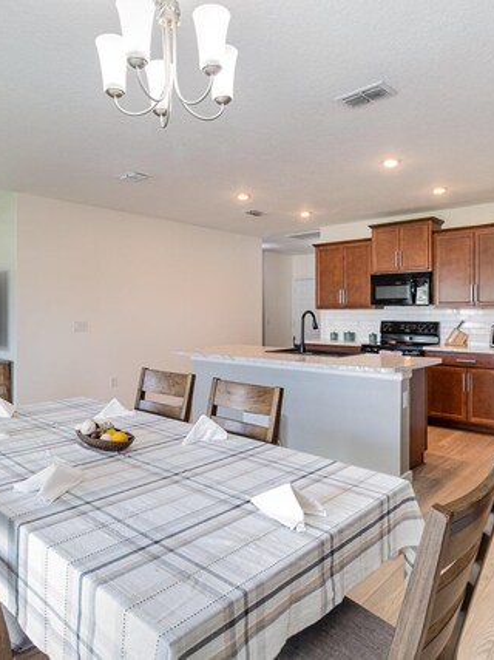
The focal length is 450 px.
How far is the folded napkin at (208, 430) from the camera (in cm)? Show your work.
Opposite edges: (182, 440), (228, 434)
Physical size ≈ 19.3 cm
Size in pixels = sqrt((228 - 182)^2 + (440 - 434)^2) = 46 px
Distance from the camera = focal length * physical size / size in pixels = 450 * 19.3 / 46 = 188.8 cm
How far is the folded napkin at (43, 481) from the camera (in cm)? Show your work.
Opposite edges: (13, 489), (81, 474)
Physical size ≈ 20.6 cm
Size in pixels = sqrt((81 - 13)^2 + (489 - 474)^2) = 70 px
Distance from the camera = focal length * physical size / size in pixels = 450 * 20.6 / 70 = 132.4 cm
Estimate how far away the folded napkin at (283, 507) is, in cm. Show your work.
Opposite edges: (250, 499), (325, 514)
Physical size ≈ 19.9 cm
Size in pixels = sqrt((325 - 250)^2 + (514 - 499)^2) = 76 px
Distance from the camera = focal length * physical size / size in pixels = 450 * 19.9 / 76 = 117.8 cm
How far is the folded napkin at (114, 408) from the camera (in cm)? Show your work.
Opposite edges: (94, 419), (130, 408)
Physical size ≈ 18.9 cm
Size in pixels = sqrt((130 - 94)^2 + (419 - 408)^2) = 38 px
Distance from the camera = focal length * physical size / size in pixels = 450 * 18.9 / 38 = 223.8 cm
